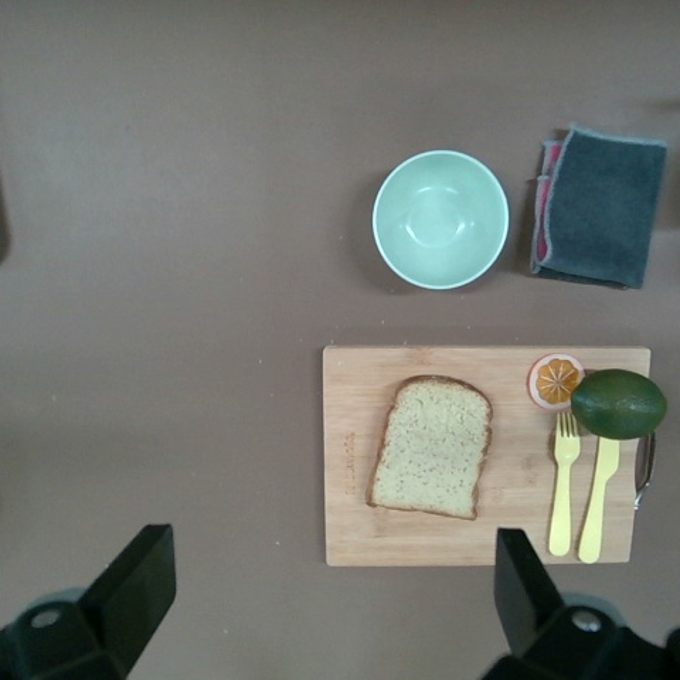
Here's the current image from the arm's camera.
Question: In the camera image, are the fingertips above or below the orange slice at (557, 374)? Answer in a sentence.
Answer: In the camera image, the fingertips are below the orange slice at (557, 374).

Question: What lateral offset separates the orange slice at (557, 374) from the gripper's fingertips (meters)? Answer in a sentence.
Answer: The lateral move that lines the hand up with the orange slice at (557, 374) is 0.197 meters to the right.

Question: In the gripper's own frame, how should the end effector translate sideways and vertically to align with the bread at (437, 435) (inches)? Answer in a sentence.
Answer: The sideways and vertical offset from the gripper's axis to the bread at (437, 435) is 3.0 inches to the right and 3.0 inches down.

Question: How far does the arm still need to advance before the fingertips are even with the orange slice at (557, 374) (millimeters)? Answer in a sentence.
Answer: The fingertips would draw even with the orange slice at (557, 374) after a forward move of 386 millimeters.

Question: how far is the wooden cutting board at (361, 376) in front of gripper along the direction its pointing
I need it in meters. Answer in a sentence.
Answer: The approach-axis offset between the TCP and the wooden cutting board at (361, 376) is 0.388 meters.

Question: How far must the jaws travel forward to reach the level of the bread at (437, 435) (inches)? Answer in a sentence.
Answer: Projected onto the approach axis, the distance from the fingertips to the bread at (437, 435) comes to 14.8 inches.

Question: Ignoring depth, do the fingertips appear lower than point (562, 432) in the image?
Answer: Yes.

